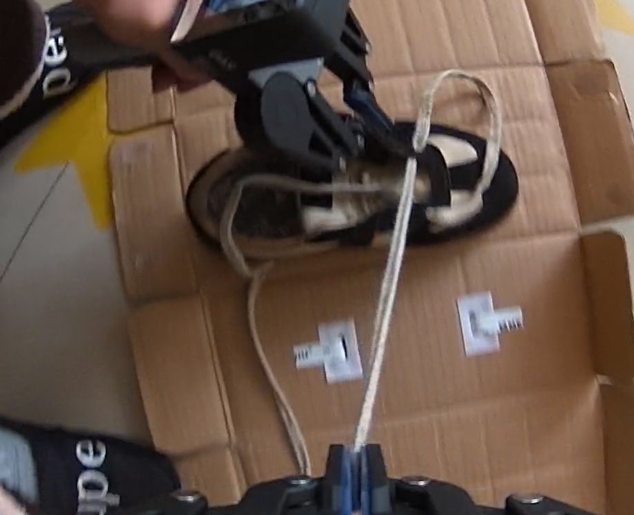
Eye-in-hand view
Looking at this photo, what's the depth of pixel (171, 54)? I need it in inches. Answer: approximately 9.5 in
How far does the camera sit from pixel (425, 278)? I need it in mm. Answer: approximately 406 mm
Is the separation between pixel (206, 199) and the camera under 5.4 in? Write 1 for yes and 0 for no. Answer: 0
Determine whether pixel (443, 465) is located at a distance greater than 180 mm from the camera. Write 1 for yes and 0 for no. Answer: 1
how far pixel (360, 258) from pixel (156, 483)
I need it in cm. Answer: approximately 25.3 cm
